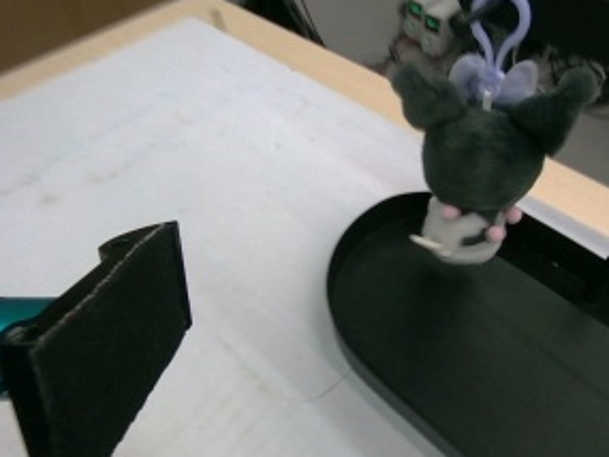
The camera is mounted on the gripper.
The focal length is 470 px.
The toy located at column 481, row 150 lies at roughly 0.226 m from the camera.
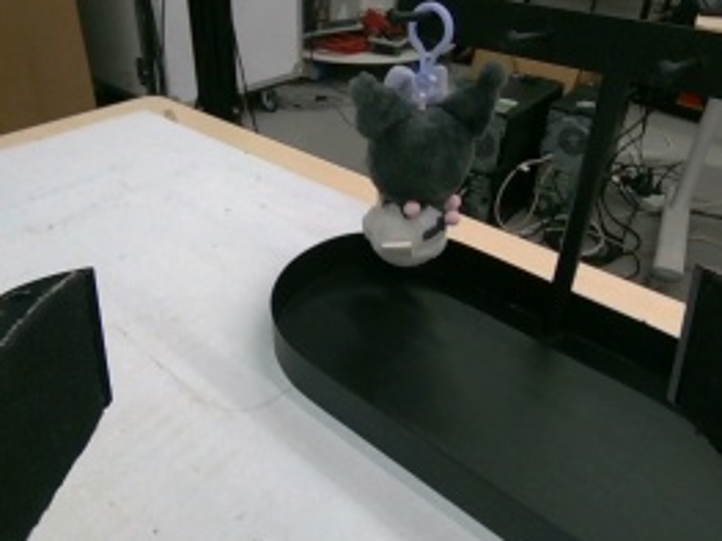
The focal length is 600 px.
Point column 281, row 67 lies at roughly 2.573 m from the camera.
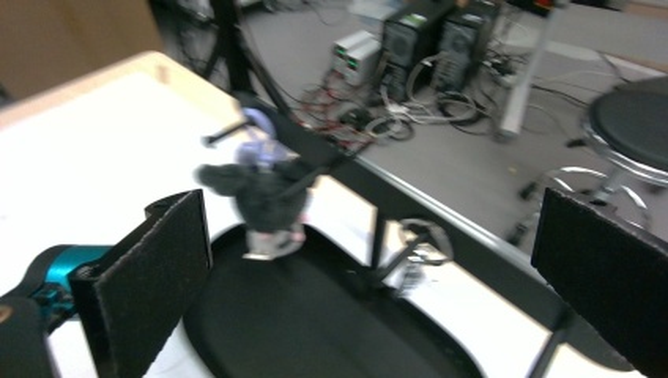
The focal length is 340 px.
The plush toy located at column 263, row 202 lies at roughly 0.259 m from the camera.
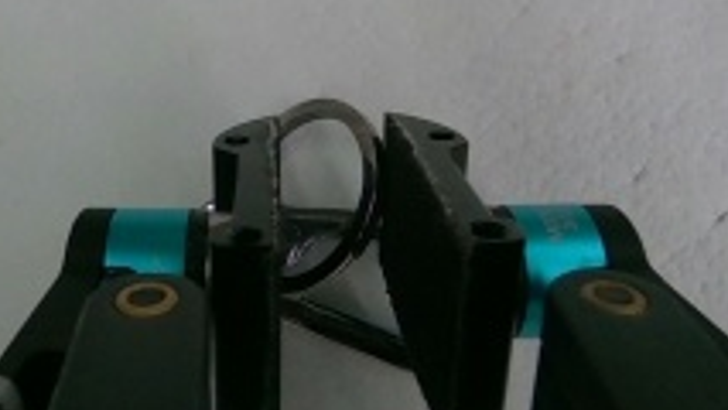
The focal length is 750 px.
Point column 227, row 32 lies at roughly 0.126 m from the camera.
